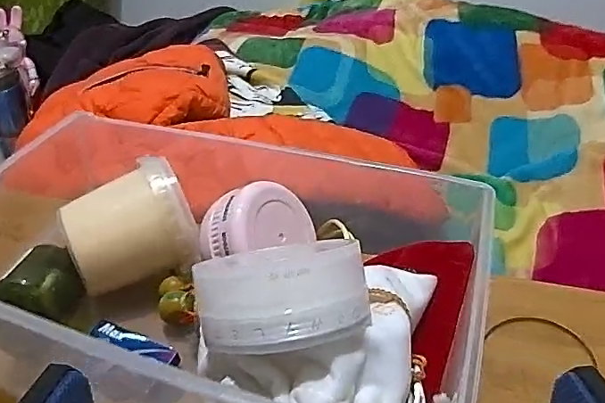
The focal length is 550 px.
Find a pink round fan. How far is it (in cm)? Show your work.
Position in the image: (257, 225)
Edge pixels: (201, 226), (306, 208)
Size in the image = √((306 − 201)² + (226 − 208)²) = 107 px
Physical size ≈ 5.7 cm
Distance from the camera = focal length × physical size / size in the image = 550 × 5.7 / 107 = 29.3 cm
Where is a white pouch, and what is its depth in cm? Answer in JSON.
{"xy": [364, 367], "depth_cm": 19.0}
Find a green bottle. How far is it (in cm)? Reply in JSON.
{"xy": [38, 283], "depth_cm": 24.1}
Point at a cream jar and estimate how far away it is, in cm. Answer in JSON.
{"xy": [123, 234], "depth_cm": 26.4}
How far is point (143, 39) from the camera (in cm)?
98.3
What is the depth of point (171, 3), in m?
1.828
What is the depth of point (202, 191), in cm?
32.9
